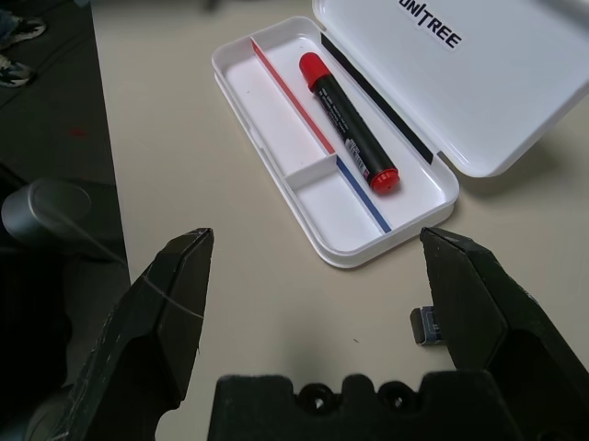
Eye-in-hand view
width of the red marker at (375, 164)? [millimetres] That'd be about 16mm.
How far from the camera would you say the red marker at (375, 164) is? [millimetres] That's 207mm.
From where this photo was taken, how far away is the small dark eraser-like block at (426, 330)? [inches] 6.4in or so.
